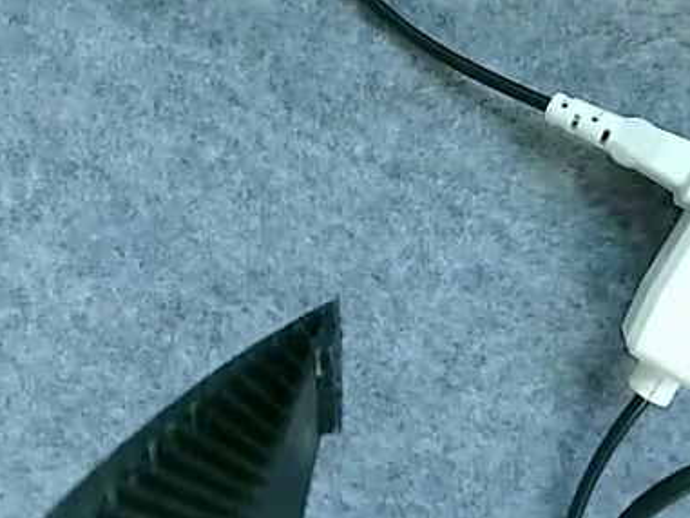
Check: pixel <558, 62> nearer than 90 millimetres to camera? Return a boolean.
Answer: False
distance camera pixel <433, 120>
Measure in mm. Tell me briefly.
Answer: 198 millimetres or so.
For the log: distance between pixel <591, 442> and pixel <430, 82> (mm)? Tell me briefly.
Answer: Around 95 millimetres, point to point.
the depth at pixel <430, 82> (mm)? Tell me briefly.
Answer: 198 millimetres or so.
